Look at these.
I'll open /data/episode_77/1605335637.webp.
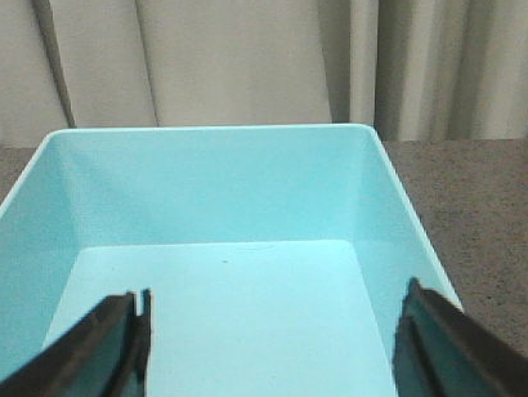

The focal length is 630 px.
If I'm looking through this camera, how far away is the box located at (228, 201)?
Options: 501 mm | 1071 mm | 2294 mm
501 mm
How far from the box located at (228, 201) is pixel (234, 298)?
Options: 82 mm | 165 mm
82 mm
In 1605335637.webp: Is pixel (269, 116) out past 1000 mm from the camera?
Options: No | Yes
No
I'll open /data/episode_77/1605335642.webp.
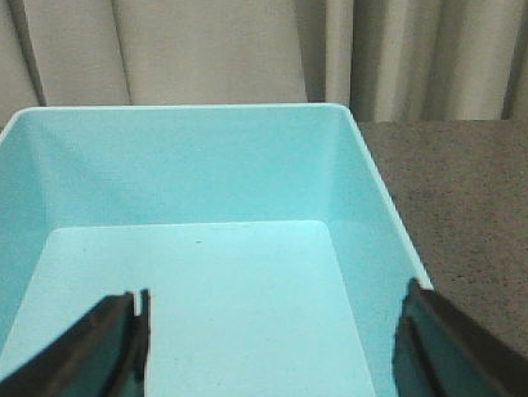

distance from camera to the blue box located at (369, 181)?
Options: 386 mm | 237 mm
386 mm
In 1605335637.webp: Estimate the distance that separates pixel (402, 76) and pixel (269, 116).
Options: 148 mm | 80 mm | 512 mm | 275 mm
148 mm
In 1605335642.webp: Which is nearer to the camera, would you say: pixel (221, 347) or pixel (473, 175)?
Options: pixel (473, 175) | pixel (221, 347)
pixel (221, 347)
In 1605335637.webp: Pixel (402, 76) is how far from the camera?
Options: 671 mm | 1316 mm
671 mm
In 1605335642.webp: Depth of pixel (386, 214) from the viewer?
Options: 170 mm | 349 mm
349 mm
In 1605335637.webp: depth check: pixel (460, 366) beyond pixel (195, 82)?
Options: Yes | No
No
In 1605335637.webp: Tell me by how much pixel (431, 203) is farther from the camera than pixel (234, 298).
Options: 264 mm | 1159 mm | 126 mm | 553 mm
126 mm
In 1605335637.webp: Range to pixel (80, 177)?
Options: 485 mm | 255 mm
485 mm
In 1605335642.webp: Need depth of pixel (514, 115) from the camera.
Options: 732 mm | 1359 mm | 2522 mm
732 mm
